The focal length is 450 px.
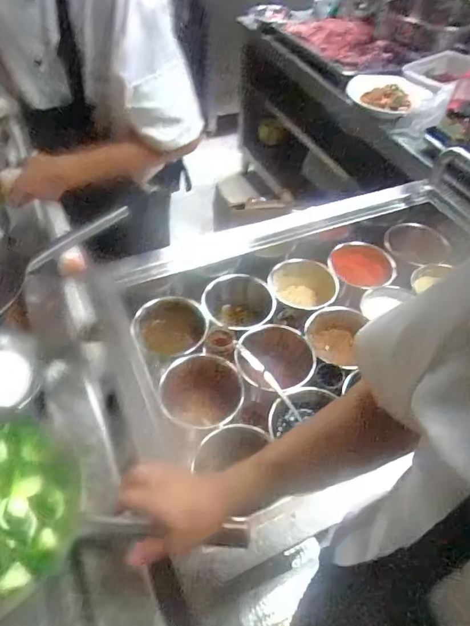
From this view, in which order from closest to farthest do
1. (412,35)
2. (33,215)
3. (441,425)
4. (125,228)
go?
(441,425) < (125,228) < (33,215) < (412,35)

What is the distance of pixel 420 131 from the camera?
1.38 m

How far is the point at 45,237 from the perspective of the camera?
1.17 meters

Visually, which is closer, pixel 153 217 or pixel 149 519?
pixel 149 519

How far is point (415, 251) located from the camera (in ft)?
3.72

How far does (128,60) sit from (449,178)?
2.751 feet

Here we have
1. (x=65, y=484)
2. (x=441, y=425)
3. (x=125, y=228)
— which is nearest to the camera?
(x=441, y=425)

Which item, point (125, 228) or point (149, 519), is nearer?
point (149, 519)

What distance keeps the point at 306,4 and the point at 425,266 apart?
1775 millimetres

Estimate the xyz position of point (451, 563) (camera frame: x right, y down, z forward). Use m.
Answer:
(0.121, 0.140, 0.250)

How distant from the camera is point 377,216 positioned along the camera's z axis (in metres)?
1.14

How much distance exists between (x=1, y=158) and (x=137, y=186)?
518 mm

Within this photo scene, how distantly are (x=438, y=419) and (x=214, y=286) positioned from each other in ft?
2.56

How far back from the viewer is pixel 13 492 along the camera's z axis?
643mm

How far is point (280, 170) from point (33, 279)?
164.2 cm

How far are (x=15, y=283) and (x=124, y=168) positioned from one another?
0.34 metres

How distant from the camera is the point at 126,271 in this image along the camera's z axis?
930 mm

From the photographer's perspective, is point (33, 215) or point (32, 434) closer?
point (32, 434)

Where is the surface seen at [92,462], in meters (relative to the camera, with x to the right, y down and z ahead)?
(-0.224, 0.235, 0.703)

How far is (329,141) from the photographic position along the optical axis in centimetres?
171.5

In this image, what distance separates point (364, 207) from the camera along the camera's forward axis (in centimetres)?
112.8

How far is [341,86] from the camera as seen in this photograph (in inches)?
60.40

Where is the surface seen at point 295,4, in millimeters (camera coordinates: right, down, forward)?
(309, -1587, 2300)
